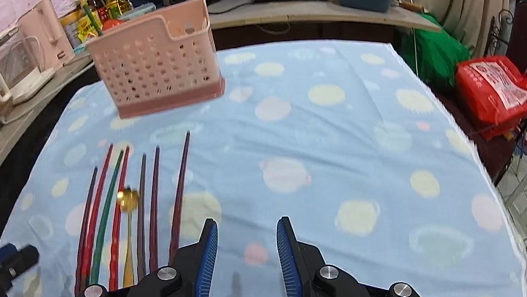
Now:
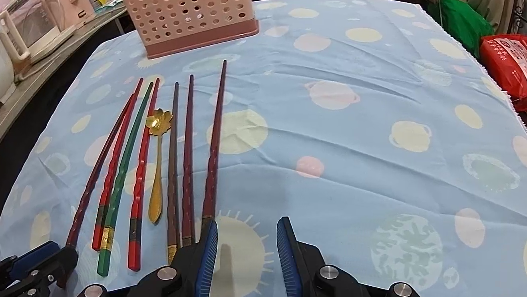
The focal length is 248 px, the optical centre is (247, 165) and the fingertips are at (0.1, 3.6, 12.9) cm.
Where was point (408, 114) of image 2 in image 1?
[359, 191]
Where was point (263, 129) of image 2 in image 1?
[218, 215]
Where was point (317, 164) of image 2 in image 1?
[262, 251]
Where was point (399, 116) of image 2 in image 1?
[348, 194]
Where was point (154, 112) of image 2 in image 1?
[123, 188]
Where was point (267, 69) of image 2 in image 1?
[227, 145]
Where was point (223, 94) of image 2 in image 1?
[184, 173]
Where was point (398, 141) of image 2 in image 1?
[343, 225]
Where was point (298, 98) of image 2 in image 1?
[252, 180]
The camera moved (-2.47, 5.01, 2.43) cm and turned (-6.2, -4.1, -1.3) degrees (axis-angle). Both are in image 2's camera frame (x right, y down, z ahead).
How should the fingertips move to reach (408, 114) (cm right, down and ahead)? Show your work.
Match in image 1: (359, 191)
Lens distortion: too large to triangulate
Estimated depth ≈ 18.2 cm
Right of the camera ≈ 14.3 cm
Down from the camera ≈ -4.5 cm
From the fingertips = (right, down, depth) - fingertips = (14.3, -4.5, 18.2) - (0.1, 3.6, 12.9) = (14.2, -8.1, 5.3) cm
Would the fingertips close on that exact spot? no
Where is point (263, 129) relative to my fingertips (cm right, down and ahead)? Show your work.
Match in image 1: (218, 215)
Lens distortion: small
Corrected for the turn = (218, 215) rotated by (6.2, 4.1, 1.3) degrees = (235, 187)
Disparity in y = 187 - 129 = 58 px
Pixels from centre = 187 - 165 = 22 px
Depth = (focal length · move down - pixels from centre · move ahead) / disparity = (248 · 5.01 - 22 · 2.43) / 58 = (1242.48 - 53.46) / 58 = 1189.02 / 58 = 20.5 cm
Right of the camera = (x - centre x) · depth / focal length = (263 - 247) · 20.5 / 248 = 1.3 cm
Down from the camera = (y - centre y) · depth / focal length = (129 - 165) · 20.5 / 248 = -3.0 cm
From the fingertips = (right, down, depth) - fingertips = (1.3, -3.0, 20.5) - (0.1, 3.6, 12.9) = (1.2, -6.6, 7.6) cm
Would the fingertips close on that exact spot? no
